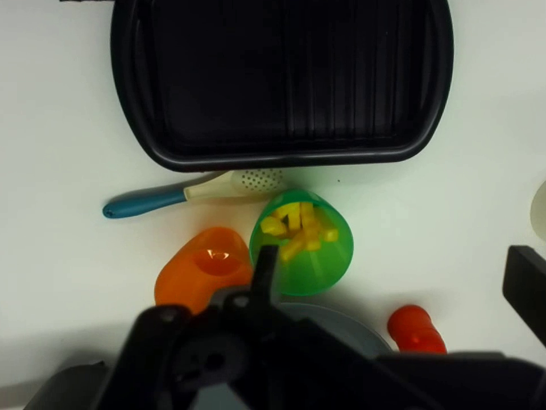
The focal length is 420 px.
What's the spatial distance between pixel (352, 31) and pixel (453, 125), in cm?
12.2 centimetres
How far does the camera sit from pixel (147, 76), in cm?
33.5 centimetres
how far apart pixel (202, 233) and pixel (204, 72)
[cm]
13.8 centimetres
